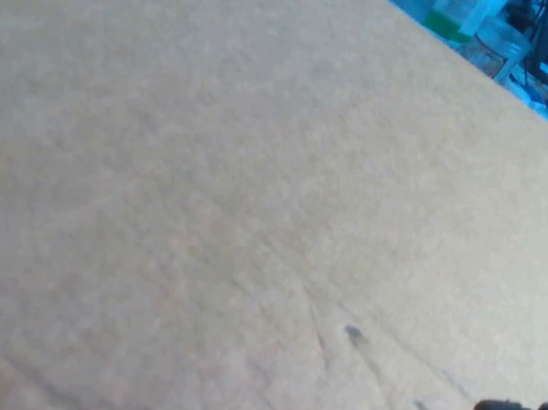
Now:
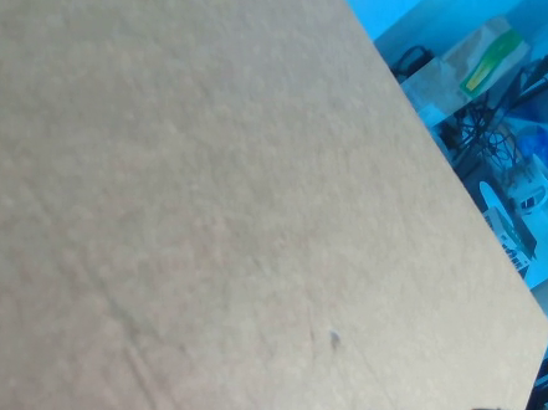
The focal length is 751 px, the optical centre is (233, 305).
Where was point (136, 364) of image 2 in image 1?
out of view
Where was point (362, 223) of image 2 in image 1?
[374, 188]
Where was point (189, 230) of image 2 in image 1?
[141, 276]
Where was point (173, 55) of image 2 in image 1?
[99, 94]
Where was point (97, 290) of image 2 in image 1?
[28, 382]
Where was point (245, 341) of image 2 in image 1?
[231, 375]
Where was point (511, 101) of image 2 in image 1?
out of view
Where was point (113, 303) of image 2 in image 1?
[51, 390]
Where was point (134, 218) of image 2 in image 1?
[69, 286]
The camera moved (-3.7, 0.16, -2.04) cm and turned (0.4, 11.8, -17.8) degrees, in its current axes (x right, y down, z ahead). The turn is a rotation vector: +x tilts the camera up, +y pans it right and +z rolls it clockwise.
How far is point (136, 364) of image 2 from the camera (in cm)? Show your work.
Match in image 1: out of view, so can't triangulate
Depth by eye ~ 13.6 cm
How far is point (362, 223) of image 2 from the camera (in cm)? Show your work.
Match in image 1: (374, 188)
Lens distortion: small
With the camera's turn undone = (374, 188) rotated by (-0.4, -11.8, 17.8) degrees = (248, 220)
Shift in x = 248 - 362 = -114 px
Pixels from centre = 248 - 233 = 15 px
Depth = (focal length * move right - pixels from centre * move ahead) / shift = (751 * (-3.7) - 15 * (-2.04)) / (-114) = (-2778.7 - (-30.6)) / (-114) = -2748.1 / (-114) = 24.1 cm
